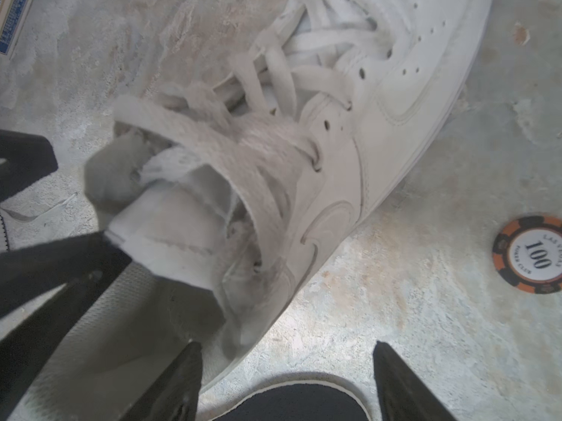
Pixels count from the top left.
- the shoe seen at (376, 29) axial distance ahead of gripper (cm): 7
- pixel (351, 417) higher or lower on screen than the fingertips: lower
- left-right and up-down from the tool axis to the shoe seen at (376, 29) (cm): right 4, up 10
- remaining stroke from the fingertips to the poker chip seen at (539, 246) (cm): 5
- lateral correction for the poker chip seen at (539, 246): right
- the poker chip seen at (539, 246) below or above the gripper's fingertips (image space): above
